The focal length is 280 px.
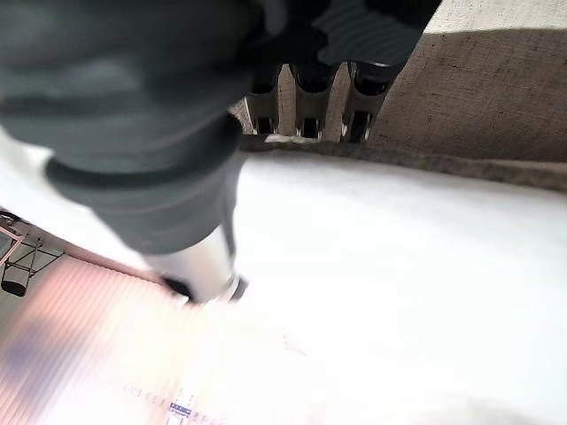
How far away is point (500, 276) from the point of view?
0.077 m

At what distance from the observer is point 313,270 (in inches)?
4.15

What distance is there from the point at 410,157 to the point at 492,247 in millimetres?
31

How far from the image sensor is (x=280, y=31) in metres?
0.063

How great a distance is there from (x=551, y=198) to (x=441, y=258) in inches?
1.08

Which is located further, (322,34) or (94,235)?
(94,235)

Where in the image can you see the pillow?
(400,266)

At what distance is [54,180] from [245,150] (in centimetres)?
4.7

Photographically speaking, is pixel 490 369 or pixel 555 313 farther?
pixel 490 369

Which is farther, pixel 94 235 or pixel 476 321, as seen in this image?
pixel 94 235

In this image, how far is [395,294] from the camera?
97 mm

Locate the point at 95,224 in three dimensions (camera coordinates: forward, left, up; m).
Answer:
(0.139, 0.087, 0.001)

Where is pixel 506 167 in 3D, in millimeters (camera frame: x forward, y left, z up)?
(70, -59, 15)

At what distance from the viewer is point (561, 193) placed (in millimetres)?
63

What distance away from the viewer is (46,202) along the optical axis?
12.1cm

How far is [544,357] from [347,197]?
0.091 m

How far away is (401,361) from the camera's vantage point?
0.446 ft

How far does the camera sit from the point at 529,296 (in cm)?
7.6
